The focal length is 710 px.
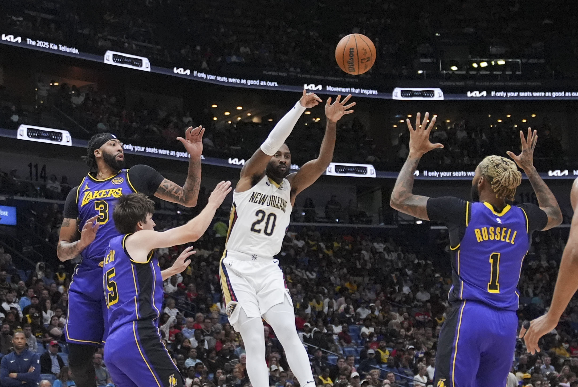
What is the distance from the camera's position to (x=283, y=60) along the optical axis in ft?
90.0

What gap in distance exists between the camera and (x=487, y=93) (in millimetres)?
27969

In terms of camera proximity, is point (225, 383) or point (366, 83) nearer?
point (225, 383)

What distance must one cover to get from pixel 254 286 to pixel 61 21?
1896cm

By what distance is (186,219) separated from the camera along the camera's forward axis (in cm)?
2303

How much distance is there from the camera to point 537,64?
2906 centimetres

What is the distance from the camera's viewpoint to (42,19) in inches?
872

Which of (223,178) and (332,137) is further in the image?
(223,178)

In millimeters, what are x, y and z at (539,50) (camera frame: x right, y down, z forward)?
(10452, -5957, 29578)

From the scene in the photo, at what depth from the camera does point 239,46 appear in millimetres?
27422

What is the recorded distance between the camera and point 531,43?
30391 millimetres

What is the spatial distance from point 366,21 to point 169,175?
11.3 m

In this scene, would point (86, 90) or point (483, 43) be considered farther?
point (483, 43)

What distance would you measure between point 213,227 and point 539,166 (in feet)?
42.2

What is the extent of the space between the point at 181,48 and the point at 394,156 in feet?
30.9

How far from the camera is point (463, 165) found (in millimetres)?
27016

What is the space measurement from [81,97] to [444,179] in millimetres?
13655

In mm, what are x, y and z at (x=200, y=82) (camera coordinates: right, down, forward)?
(-3422, -4270, 27234)

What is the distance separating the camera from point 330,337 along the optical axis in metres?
16.4

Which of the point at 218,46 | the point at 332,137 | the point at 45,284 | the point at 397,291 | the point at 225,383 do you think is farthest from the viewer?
the point at 218,46

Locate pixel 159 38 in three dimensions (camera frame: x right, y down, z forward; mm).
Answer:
(-4687, -5613, 25625)

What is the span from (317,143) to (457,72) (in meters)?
6.76

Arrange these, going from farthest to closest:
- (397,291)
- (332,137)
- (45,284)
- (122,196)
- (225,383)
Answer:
(397,291) > (45,284) > (225,383) > (332,137) > (122,196)
